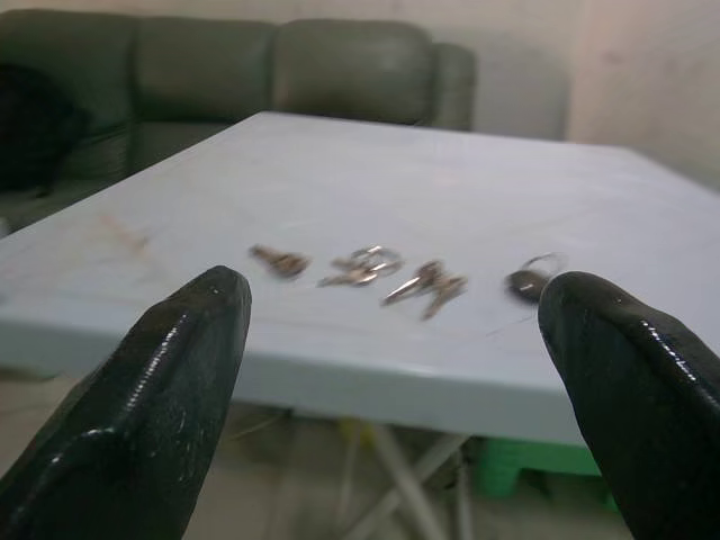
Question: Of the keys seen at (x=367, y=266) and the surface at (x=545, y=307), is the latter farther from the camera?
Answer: No.

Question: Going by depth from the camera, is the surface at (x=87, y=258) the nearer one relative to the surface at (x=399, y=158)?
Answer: Yes.

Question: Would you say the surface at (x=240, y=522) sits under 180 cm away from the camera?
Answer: Yes.

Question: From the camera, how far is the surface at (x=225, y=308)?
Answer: The camera is separated from the surface at (x=225, y=308) by 8.3 cm.

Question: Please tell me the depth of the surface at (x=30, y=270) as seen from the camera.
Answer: In this image, the depth of the surface at (x=30, y=270) is roughly 32.8 cm.

